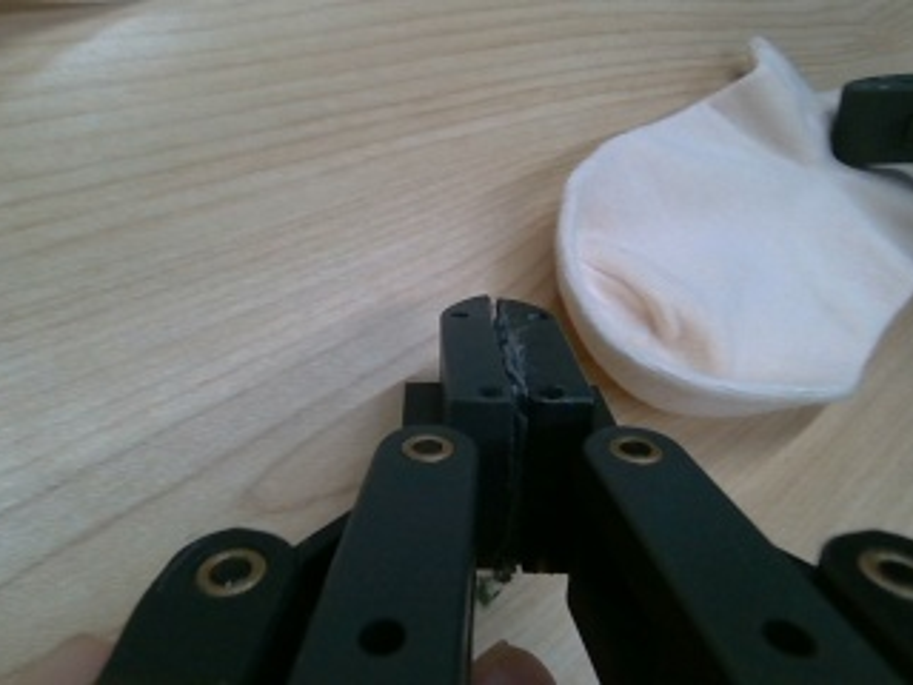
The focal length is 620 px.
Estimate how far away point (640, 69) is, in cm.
18.4
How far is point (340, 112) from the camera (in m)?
0.130
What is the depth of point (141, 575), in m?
0.081
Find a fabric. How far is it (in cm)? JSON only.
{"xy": [748, 252], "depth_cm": 15.6}
